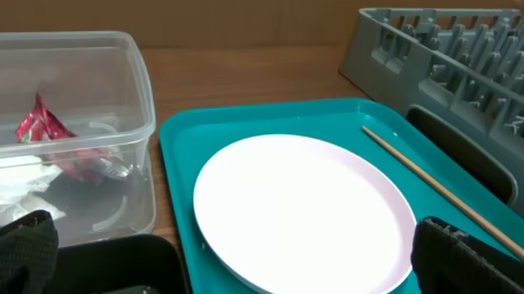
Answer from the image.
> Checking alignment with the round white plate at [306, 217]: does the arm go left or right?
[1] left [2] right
2
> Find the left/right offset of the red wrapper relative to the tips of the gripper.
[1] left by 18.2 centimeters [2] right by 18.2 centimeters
1
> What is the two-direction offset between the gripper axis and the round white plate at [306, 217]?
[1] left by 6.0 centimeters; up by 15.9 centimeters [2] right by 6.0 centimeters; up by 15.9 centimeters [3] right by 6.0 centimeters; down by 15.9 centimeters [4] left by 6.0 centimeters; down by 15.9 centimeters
3
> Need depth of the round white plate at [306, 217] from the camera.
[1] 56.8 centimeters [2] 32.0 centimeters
2
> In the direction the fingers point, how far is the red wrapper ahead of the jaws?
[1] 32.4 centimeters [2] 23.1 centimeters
2
